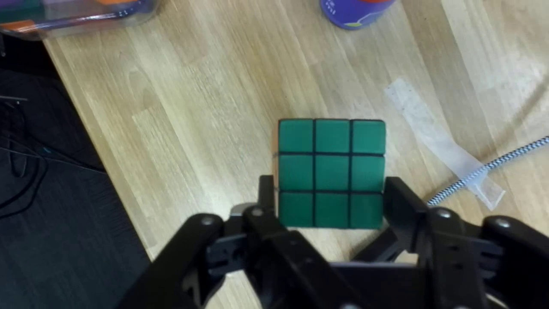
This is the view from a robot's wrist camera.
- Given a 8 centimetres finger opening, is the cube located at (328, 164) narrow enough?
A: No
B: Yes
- B
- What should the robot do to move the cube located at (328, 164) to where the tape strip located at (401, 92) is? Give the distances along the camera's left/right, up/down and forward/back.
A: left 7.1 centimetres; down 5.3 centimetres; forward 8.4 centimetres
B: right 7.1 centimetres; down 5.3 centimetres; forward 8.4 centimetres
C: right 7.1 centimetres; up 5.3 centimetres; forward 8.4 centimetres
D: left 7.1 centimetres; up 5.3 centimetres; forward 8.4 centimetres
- C
